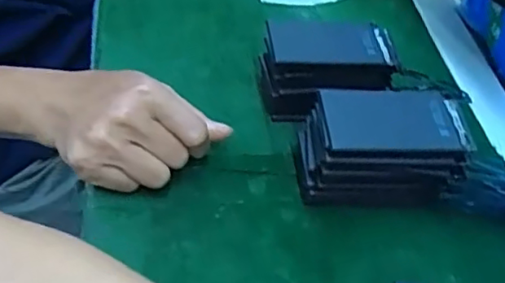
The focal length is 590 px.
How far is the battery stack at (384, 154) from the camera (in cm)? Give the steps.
Endpoints: (293, 149), (475, 149)
True size ≈ 11.6 cm
Size in pixels = 475 - 293 = 182 px
Distance = focal length * true size / size in pixels = 590 * 11.6 / 182 = 37.6 cm
